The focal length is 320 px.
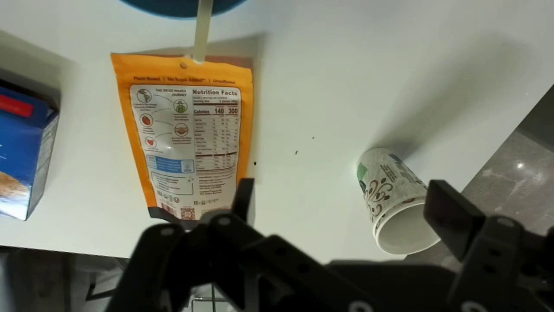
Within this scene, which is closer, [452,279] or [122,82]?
[452,279]

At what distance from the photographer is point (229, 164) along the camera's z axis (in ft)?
1.246

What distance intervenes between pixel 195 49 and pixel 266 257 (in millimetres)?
206

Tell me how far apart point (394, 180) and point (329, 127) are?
0.334ft

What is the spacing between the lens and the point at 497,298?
0.236 feet

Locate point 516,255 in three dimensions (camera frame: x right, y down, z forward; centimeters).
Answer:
(6.7, 2.8, 9.0)

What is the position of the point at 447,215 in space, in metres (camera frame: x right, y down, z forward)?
(0.073, 0.026, 0.139)

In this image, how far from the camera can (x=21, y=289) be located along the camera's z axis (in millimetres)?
981

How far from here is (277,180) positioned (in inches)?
17.44

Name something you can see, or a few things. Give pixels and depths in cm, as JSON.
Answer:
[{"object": "pale handle", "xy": [202, 36], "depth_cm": 24.5}, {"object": "orange pouch", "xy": [190, 143], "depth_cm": 35.7}, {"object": "cup", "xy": [385, 186], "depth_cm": 36.4}, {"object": "counter", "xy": [302, 99], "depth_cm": 37.8}]

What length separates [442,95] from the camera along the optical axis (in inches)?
15.63

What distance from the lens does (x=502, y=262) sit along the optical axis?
0.286ft

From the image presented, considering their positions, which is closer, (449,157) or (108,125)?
(108,125)

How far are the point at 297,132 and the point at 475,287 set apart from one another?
334mm

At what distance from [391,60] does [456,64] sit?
0.081m

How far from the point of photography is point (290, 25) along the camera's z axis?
0.327 metres

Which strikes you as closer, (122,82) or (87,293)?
(122,82)

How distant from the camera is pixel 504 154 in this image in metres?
1.488
